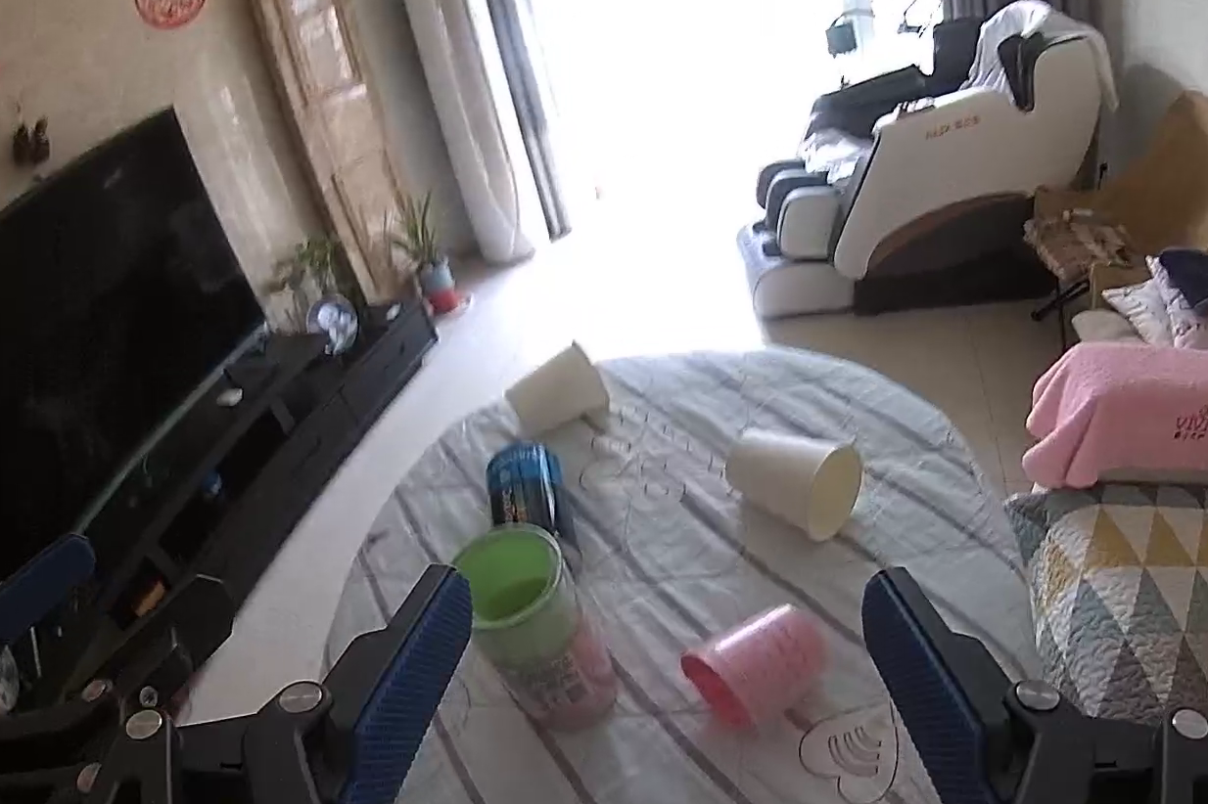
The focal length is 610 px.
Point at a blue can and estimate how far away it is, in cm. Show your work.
Position in the image: (525, 488)
Edge pixels: (488, 499), (568, 493)
Size in the image = sqrt((568 - 488)^2 + (499 - 493)^2) = 80 px
Actual size ≈ 6.4 cm
Depth = focal length * actual size / size in the image = 610 * 6.4 / 80 = 48.8 cm
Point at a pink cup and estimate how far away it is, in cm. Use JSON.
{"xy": [752, 664], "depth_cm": 31.5}
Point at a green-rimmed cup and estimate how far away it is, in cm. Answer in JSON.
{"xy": [533, 645], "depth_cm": 29.2}
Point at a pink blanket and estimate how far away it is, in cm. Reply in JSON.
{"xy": [1183, 424], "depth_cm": 68.4}
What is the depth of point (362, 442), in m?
1.882
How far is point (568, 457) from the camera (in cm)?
56.4
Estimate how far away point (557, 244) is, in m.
2.891
